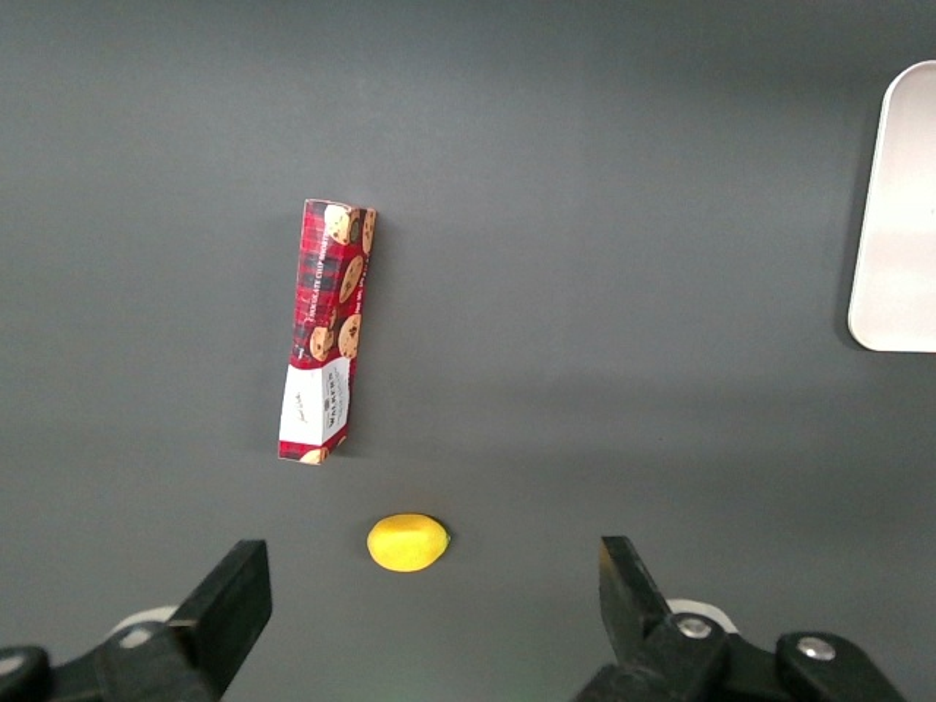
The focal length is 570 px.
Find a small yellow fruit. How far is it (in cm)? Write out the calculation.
Location: (405, 541)
Opposite edges: (367, 542), (449, 542)
Size in pixels = 449 - 367 = 82 px
Physical size ≈ 8.3 cm
Depth = focal length × physical size / size in pixels = 570 × 8.3 / 82 = 57.7 cm
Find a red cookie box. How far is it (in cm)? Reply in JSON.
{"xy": [325, 331], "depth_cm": 48.6}
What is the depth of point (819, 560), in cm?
61.4
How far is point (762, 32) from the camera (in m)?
0.51
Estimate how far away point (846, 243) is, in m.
0.54
